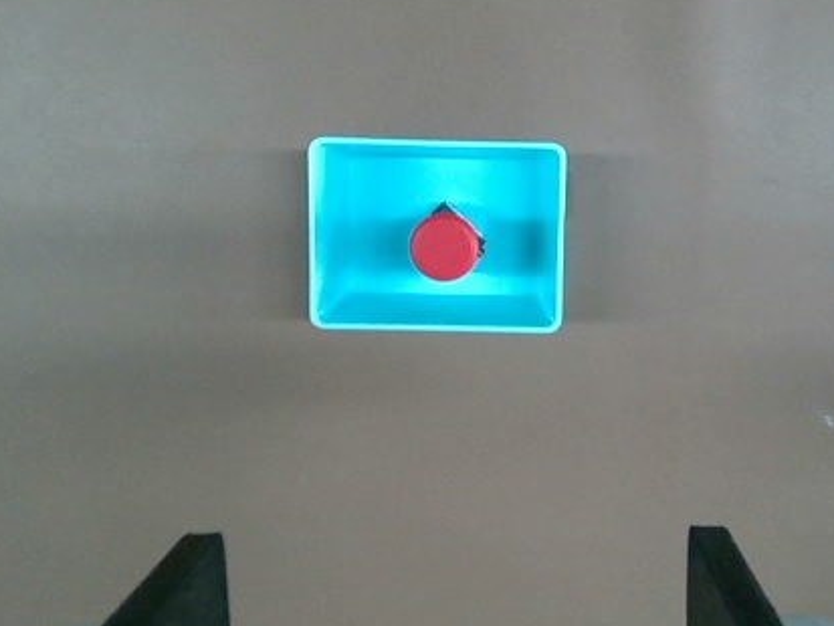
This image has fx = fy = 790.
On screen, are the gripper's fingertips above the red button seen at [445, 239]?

Nope.

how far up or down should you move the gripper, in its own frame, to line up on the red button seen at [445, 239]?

4.6 cm up.

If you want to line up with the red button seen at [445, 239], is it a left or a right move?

left

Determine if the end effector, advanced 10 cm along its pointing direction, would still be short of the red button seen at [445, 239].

Yep.

